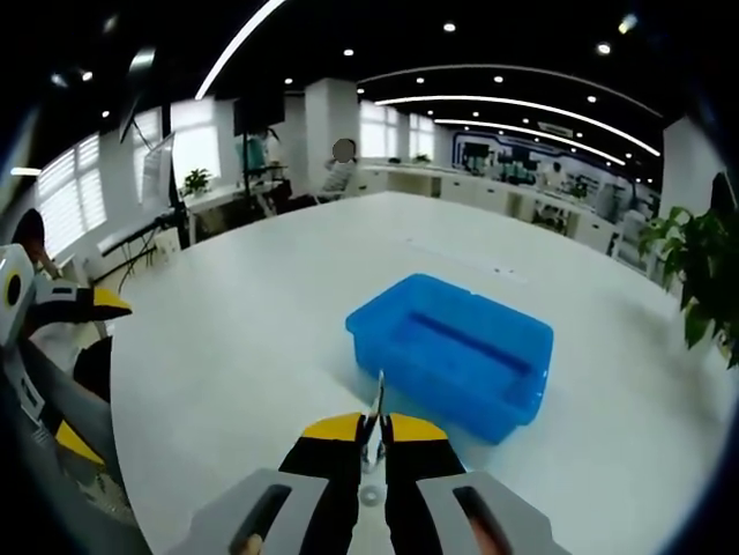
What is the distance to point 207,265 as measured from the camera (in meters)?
0.430

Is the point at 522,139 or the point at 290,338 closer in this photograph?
the point at 290,338

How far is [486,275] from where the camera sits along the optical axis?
38.8 cm

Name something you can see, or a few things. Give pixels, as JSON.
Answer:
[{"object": "tweezers", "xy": [378, 399]}]

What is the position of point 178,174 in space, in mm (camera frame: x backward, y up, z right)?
(-2673, 1991, -3176)

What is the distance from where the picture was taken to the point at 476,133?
4238mm

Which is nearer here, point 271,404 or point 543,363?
point 543,363

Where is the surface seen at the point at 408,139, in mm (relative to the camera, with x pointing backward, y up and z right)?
(-4795, 3622, 824)

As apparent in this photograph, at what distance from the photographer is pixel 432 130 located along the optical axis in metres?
4.670

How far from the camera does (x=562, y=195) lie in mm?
2954

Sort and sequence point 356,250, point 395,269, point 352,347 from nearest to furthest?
point 352,347
point 395,269
point 356,250

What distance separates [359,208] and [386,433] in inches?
30.59

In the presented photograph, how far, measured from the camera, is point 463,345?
0.248 meters

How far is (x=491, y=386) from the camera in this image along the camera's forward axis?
201mm

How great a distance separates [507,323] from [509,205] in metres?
2.559

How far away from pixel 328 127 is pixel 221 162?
6.392 ft

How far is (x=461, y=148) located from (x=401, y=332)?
584.4 centimetres

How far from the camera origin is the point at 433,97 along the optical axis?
345.8 cm
